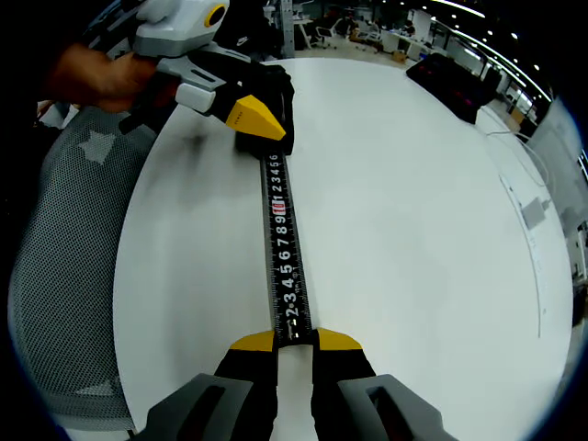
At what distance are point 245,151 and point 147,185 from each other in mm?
139

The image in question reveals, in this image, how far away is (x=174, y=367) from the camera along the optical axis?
0.363 ft

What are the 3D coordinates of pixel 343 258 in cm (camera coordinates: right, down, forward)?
(3.5, 1.9, 14.1)

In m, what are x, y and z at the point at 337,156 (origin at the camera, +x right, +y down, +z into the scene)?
(0.042, -0.077, 0.182)

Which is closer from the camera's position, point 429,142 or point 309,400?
point 309,400

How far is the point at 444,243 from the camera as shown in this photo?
5.49 inches

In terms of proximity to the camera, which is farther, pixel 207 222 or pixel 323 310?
pixel 207 222

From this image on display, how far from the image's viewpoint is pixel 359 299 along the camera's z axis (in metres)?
0.129

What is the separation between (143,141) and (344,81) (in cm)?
37.7

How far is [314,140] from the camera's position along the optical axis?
7.67 inches

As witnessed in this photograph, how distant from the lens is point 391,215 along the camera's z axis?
152mm

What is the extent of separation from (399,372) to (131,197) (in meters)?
0.341

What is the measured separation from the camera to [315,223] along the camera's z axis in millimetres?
153

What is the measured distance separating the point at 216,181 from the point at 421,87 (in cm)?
46.8

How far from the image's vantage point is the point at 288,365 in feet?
0.373

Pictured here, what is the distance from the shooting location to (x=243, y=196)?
17.1 centimetres

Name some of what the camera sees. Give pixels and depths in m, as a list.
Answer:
- blade [279, 248]: 0.127 m

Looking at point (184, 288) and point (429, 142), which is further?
point (429, 142)
